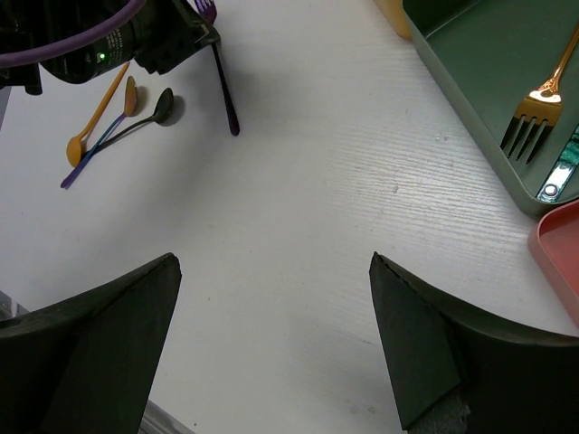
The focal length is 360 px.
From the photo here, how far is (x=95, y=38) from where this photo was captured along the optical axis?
238mm

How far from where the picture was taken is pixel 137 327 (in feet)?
0.351

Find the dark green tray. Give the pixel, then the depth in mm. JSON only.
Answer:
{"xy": [488, 54], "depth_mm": 276}

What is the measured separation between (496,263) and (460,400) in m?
0.217

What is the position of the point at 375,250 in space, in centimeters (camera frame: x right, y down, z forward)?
(7.2, 2.3, 29.9)

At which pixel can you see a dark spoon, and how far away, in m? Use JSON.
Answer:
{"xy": [164, 107], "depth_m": 0.422}

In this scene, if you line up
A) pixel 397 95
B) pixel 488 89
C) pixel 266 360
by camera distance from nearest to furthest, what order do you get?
pixel 488 89 → pixel 397 95 → pixel 266 360

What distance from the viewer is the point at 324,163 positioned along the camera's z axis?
1.089 feet

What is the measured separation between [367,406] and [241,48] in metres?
0.382

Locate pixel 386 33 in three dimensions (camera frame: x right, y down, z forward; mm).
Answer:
(88, -172, 319)

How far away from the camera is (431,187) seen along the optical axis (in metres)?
0.284

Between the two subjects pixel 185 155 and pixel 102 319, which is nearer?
pixel 102 319

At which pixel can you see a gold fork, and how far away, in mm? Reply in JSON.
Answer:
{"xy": [536, 108], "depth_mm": 249}

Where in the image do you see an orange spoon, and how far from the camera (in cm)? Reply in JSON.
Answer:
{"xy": [75, 151], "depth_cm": 50.7}

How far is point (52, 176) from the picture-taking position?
55.0 centimetres

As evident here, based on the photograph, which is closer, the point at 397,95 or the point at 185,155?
the point at 397,95

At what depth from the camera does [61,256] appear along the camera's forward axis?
51.3 cm

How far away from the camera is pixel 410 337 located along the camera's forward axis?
0.334ft

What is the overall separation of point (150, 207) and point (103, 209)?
93mm

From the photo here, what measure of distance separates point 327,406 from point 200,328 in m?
0.154

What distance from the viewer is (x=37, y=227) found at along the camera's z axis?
0.553 m
